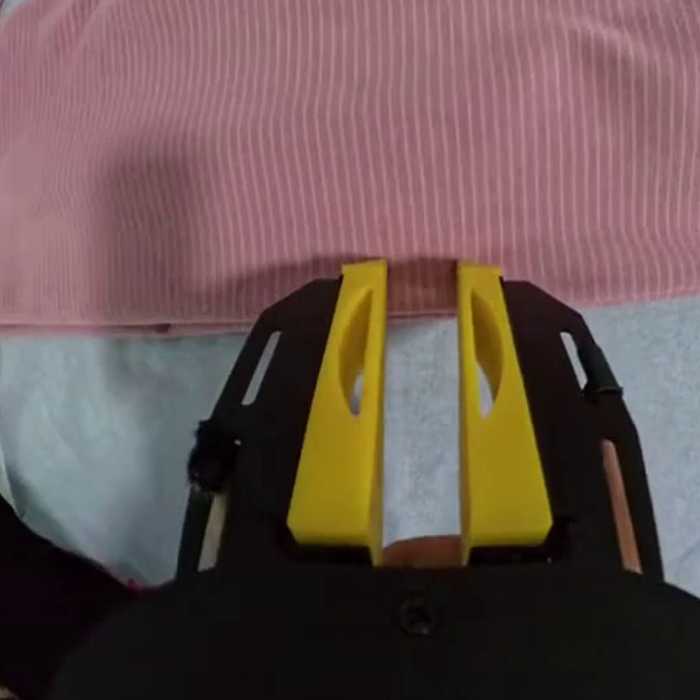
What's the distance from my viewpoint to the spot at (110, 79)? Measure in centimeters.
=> 18.8
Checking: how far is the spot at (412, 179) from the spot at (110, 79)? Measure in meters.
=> 0.179
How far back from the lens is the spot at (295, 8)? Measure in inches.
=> 6.2
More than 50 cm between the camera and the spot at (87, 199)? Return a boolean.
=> False
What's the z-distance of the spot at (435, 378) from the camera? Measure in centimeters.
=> 20.5
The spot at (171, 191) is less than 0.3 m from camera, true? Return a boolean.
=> True
